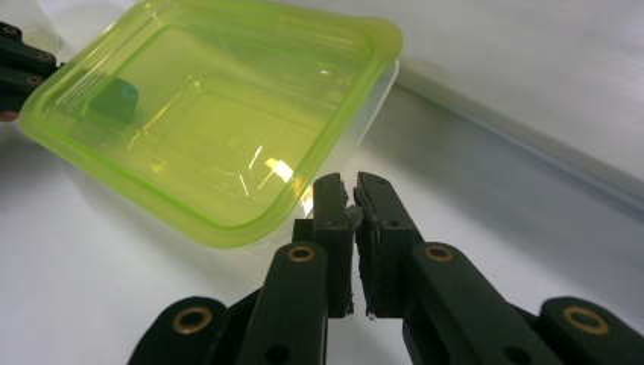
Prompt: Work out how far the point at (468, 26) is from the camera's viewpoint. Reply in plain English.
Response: Looking through the camera, the point at (468, 26) is about 17.7cm away.

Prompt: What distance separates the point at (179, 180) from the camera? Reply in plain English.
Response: The distance from the camera to the point at (179, 180) is 18.1cm.

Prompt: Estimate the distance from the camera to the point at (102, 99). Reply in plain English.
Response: The depth of the point at (102, 99) is 18.2cm.

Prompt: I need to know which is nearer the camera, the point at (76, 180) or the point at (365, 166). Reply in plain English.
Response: Between the point at (76, 180) and the point at (365, 166), the one closer to the camera is the point at (365, 166).

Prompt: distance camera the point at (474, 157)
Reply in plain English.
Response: Looking through the camera, the point at (474, 157) is about 15.5cm away.

